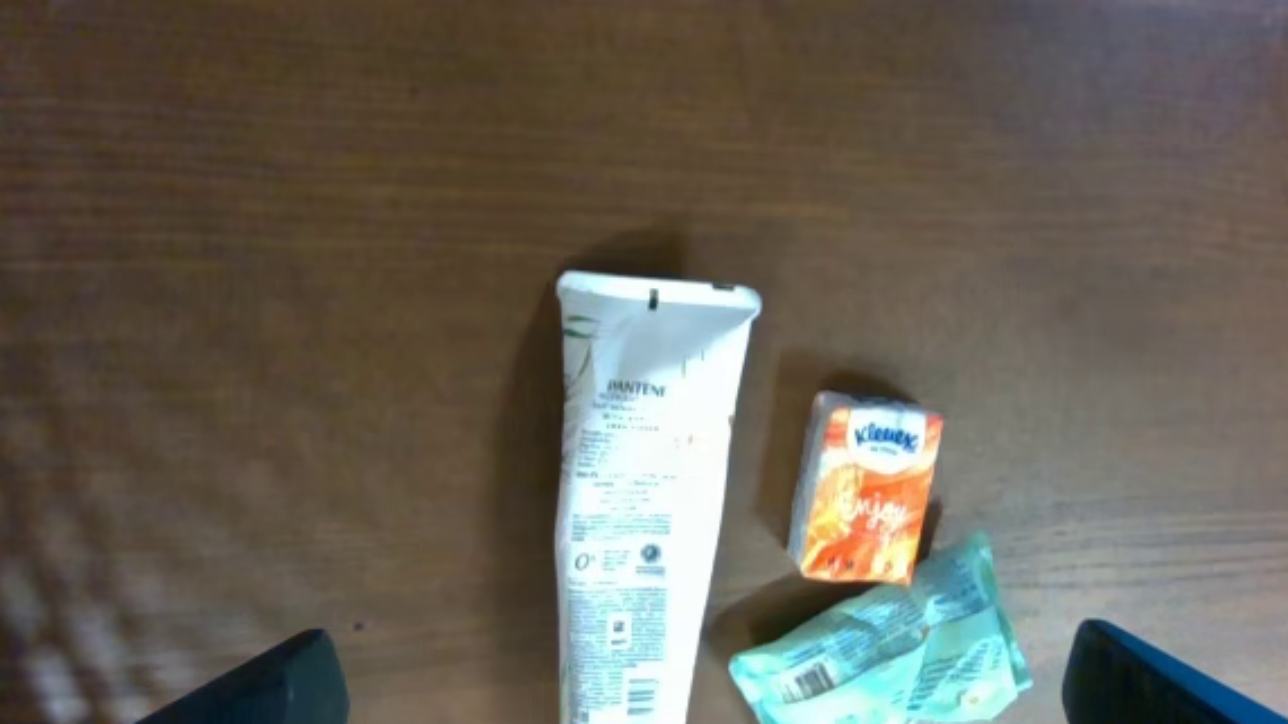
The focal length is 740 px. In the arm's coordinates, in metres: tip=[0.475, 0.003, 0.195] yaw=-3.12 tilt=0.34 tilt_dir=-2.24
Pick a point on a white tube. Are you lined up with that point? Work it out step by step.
White tube: at (655, 330)
Spot straight below the gripper: (599, 407)
Error right in the image ≈ 0.021 m
Error up in the image ≈ 0.027 m
Image right, in the arm's axes = (cos(yaw), sin(yaw)) = (cos(-3.12), sin(-3.12)) = (-1.000, -0.022)
Image up, in the arm's axes = (-sin(yaw), cos(yaw)) = (0.022, -1.000)
Move = error right × image right + error up × image up = 0.021 × (-1.000, -0.022) + 0.027 × (0.022, -1.000) = (-0.020, -0.027) m
Target = tip + move = (0.475, 0.003) + (-0.020, -0.027) = (0.455, -0.024) m
Length of the move = √((-0.020)² + (-0.027)²) = 0.034 m
Lined up (within 0.02 m)? 0.034 ≥ 0.02, so no
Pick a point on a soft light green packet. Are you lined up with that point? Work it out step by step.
Soft light green packet: at (905, 657)
Spot straight below the gripper: (599, 407)
Error right in the image ≈ 0.127 m
Error up in the image ≈ -0.113 m
Image right, in the arm's axes = (cos(yaw), sin(yaw)) = (cos(-3.12), sin(-3.12)) = (-1.000, -0.022)
Image up, in the arm's axes = (-sin(yaw), cos(yaw)) = (0.022, -1.000)
Move = error right × image right + error up × image up = 0.127 × (-1.000, -0.022) + (-0.113) × (0.022, -1.000) = (-0.129, 0.110) m
Target = tip + move = (0.475, 0.003) + (-0.129, 0.110) = (0.346, 0.113) m
Length of the move = √((-0.129)² + 0.110²) = 0.170 m
Lined up (within 0.02 m)? 0.170 ≥ 0.02, so no
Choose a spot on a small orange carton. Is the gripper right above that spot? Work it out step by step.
Small orange carton: at (871, 447)
Spot straight below the gripper: (599, 407)
Error right in the image ≈ 0.108 m
Error up in the image ≈ -0.021 m
Image right, in the arm's axes = (cos(yaw), sin(yaw)) = (cos(-3.12), sin(-3.12)) = (-1.000, -0.022)
Image up, in the arm's axes = (-sin(yaw), cos(yaw)) = (0.022, -1.000)
Move = error right × image right + error up × image up = 0.108 × (-1.000, -0.022) + (-0.021) × (0.022, -1.000) = (-0.108, 0.019) m
Target = tip + move = (0.475, 0.003) + (-0.108, 0.019) = (0.367, 0.022) m
Length of the move = √((-0.108)² + 0.019²) = 0.110 m
Lined up (within 0.02 m)? 0.110 ≥ 0.02, so no
